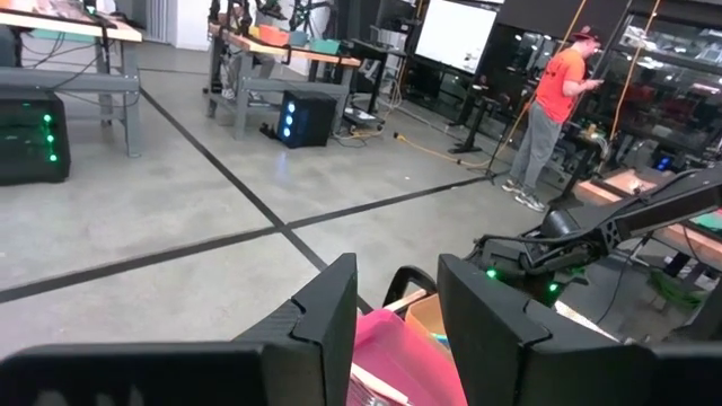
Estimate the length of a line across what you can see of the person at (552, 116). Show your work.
True size: about 158.1 cm
Opposite edges: (515, 193), (592, 36)
Size in the image = sqrt((592 - 515)^2 + (193 - 36)^2) = 175 px
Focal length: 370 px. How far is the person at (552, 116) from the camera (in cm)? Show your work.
Distance = focal length * true size / size in the image = 370 * 158.1 / 175 = 334.3 cm
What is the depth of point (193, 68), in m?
5.104
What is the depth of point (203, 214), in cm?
221.4
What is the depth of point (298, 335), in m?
0.061
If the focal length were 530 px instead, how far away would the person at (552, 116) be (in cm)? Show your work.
Distance = focal length * true size / size in the image = 530 * 158.1 / 175 = 478.8 cm
